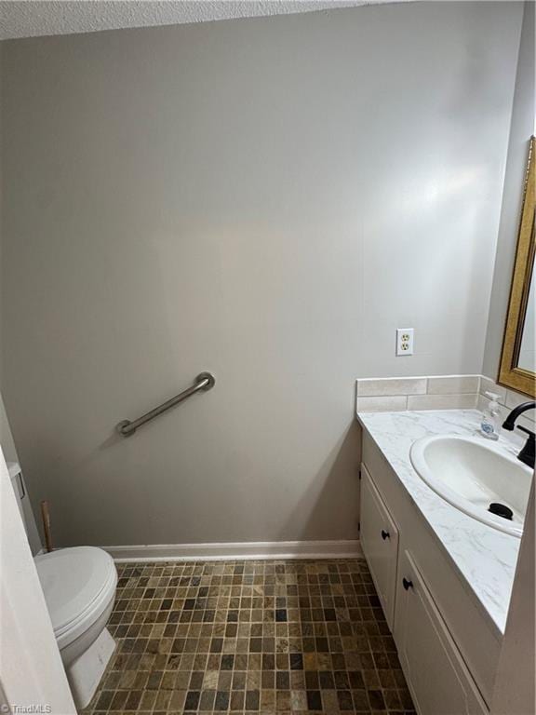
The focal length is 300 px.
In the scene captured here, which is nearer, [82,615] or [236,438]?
[82,615]

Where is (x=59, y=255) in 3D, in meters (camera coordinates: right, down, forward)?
(-0.88, -0.43, 1.27)

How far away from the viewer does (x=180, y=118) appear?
1.17 meters

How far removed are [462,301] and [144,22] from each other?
1.62 metres

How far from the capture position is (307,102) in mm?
1159

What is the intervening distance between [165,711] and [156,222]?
1.77 metres

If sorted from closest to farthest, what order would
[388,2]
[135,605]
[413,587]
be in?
1. [413,587]
2. [388,2]
3. [135,605]

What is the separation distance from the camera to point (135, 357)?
1.37 meters

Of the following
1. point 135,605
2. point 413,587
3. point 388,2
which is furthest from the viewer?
point 135,605

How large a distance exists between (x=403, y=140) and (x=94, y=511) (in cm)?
218

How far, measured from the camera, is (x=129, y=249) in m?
1.27

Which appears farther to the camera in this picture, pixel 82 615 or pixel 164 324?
pixel 164 324

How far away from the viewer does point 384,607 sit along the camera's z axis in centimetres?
118

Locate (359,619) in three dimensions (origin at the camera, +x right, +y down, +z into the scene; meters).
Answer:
(0.38, 1.09, 1.27)

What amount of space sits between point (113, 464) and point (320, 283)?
130 cm

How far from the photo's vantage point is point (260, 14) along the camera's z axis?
3.62 ft

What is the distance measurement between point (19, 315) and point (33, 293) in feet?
0.39

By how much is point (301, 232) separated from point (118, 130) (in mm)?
812

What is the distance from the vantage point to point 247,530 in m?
1.56

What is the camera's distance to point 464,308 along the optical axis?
1300mm

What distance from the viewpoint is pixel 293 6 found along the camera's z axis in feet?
3.56

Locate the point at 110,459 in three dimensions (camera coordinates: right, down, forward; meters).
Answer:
(-0.77, 0.50, 1.48)

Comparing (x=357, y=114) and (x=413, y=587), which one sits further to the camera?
(x=357, y=114)
